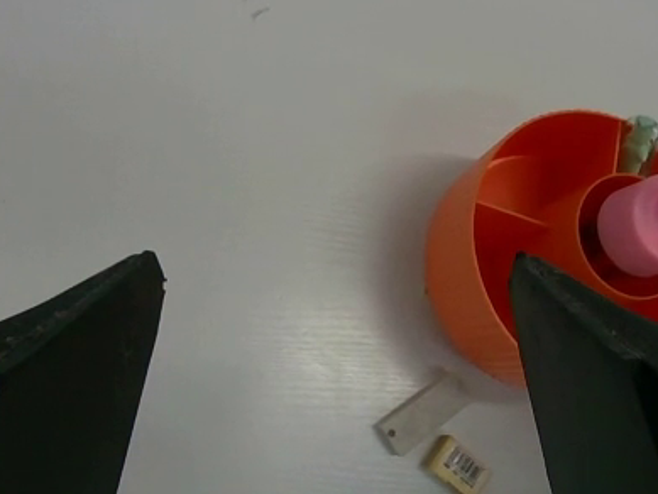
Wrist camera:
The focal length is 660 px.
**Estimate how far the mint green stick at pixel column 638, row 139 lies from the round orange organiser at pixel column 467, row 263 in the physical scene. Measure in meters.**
0.120

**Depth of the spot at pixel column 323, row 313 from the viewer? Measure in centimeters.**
39.4

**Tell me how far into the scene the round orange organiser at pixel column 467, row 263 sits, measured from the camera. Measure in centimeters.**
32.7

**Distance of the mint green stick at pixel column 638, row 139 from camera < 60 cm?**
Yep.

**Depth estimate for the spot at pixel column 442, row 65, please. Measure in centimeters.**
44.4

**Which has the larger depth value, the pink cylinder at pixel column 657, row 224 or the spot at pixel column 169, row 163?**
spot at pixel column 169, row 163

